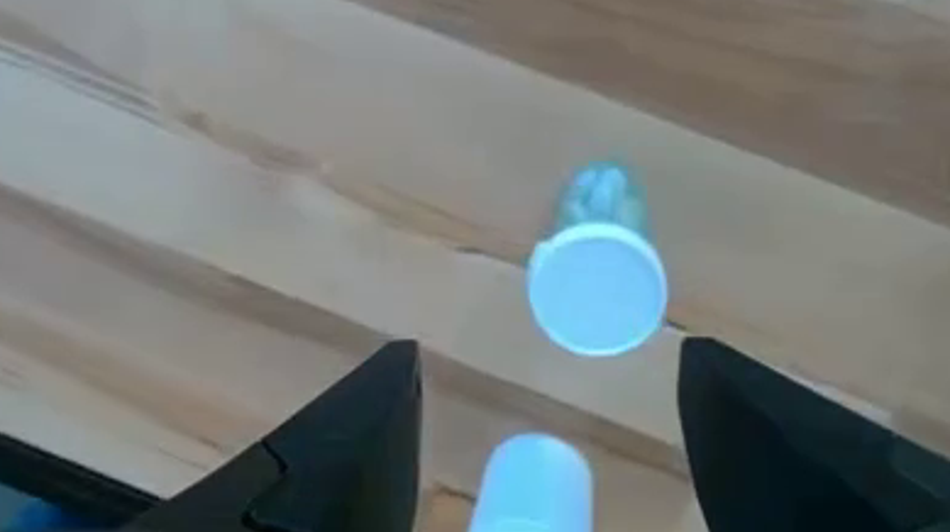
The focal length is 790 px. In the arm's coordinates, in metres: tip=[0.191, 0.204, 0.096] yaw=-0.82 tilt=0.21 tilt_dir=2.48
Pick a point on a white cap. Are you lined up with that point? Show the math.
White cap: at (594, 272)
Where the gripper would land: (591, 246)
Error right in the image ≈ 0.001 m
Error up in the image ≈ -0.005 m
Image right, in the arm's axes = (cos(yaw), sin(yaw)) = (cos(-0.82), sin(-0.82)) = (0.682, -0.731)
Image up, in the arm's axes = (-sin(yaw), cos(yaw)) = (0.731, 0.682)
Move = error right × image right + error up × image up = 0.001 × (0.682, -0.731) + (-0.005) × (0.731, 0.682) = (-0.003, -0.004) m
Target = tip + move = (0.191, 0.204) + (-0.003, -0.004) = (0.188, 0.200) m
Distance to move = √((-0.003)² + (-0.004)²) = 0.005 m
Lined up (within 0.02 m)? 0.005 < 0.02, so yes
